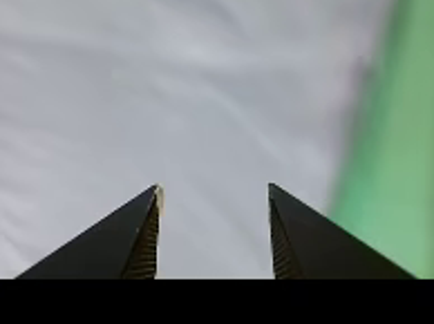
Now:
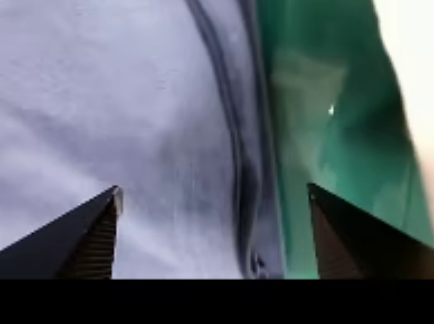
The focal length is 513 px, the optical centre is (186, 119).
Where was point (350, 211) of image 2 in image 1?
on the gripper
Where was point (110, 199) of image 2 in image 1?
on the gripper
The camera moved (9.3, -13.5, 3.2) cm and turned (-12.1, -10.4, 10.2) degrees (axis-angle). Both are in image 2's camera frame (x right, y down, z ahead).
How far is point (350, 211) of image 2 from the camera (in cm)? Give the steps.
In image 1: it moves with the camera, so can't triangulate
Depth ≈ 14.6 cm
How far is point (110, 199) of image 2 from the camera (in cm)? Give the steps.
In image 1: it moves with the camera, so can't triangulate
Depth ≈ 15.2 cm
